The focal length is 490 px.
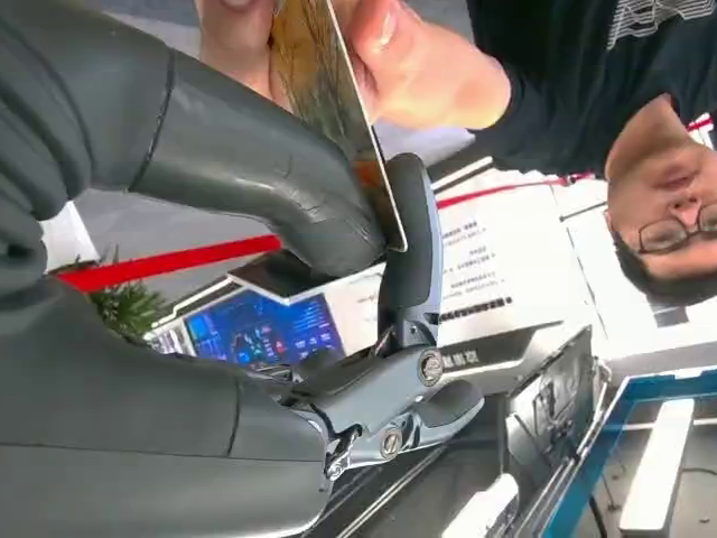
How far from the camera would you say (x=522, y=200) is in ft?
16.43

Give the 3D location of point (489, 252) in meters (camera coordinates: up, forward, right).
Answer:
(0.175, 5.189, 1.417)

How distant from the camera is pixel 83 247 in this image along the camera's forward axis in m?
2.76

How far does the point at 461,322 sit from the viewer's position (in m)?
5.39

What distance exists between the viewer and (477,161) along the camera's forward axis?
4.98 meters

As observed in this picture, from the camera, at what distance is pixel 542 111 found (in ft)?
2.27

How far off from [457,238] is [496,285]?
2.186 feet

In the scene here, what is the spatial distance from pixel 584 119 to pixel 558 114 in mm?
40

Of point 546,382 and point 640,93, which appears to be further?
point 546,382

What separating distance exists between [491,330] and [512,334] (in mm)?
231

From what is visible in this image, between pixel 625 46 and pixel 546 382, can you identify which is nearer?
pixel 625 46

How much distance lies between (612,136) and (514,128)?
0.15m

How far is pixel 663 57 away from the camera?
0.69 meters

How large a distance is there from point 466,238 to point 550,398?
8.348 feet

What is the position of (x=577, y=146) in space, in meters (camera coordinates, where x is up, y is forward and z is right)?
(0.187, 0.720, 0.333)

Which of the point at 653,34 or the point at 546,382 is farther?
the point at 546,382

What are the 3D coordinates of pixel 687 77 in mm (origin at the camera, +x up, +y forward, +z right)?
(301, 733, 517)

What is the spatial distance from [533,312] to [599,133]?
182.74 inches

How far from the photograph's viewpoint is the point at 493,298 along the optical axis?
17.086ft

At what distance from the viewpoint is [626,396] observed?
3.92 m

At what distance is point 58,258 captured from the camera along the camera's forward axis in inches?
104.85
